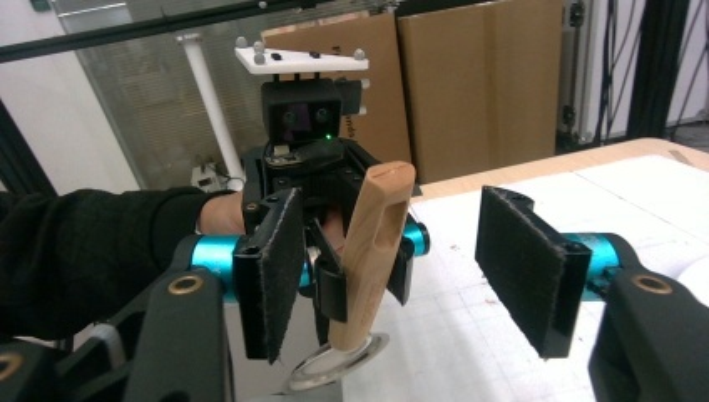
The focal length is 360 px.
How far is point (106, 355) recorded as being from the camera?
6.4 cm

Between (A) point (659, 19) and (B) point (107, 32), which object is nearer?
(B) point (107, 32)

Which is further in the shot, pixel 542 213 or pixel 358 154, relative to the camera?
pixel 542 213

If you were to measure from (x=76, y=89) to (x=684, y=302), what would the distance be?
2.74 meters

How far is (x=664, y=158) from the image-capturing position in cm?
53.2

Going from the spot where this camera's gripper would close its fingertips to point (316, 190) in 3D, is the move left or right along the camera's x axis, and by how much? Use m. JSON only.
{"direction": "left", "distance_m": 0.031}

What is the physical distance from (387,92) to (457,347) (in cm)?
155.0

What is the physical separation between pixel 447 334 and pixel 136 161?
2527 millimetres

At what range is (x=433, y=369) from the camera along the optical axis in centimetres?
28.8

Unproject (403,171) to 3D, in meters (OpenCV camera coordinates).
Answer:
(0.014, -0.008, 0.103)

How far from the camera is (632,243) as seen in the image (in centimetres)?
37.8

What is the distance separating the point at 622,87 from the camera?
4.014 ft

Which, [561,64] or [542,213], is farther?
[561,64]

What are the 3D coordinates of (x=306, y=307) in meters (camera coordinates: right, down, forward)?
(-0.050, 0.112, 0.380)

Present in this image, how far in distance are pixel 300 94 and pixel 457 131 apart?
1695 millimetres

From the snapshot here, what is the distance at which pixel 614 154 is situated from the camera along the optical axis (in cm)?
59.3

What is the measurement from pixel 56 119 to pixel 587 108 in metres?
2.99

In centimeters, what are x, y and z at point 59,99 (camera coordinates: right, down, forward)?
(-173.2, -59.1, 211.6)

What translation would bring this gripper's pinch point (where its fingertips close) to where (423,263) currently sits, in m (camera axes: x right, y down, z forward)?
(0.070, 0.065, 0.301)

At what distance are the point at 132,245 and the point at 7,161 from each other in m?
0.76

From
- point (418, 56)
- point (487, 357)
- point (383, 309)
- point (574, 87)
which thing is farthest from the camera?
point (574, 87)

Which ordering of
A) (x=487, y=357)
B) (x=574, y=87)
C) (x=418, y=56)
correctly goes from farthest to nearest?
(x=574, y=87) → (x=418, y=56) → (x=487, y=357)

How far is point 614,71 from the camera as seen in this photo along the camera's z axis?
47.66 inches

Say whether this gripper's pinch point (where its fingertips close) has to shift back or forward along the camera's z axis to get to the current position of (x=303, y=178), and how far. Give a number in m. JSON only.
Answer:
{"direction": "forward", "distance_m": 0.099}

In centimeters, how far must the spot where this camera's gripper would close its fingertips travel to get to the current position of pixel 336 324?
5.0

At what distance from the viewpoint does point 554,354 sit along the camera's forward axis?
0.07 meters

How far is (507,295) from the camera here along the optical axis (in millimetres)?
88
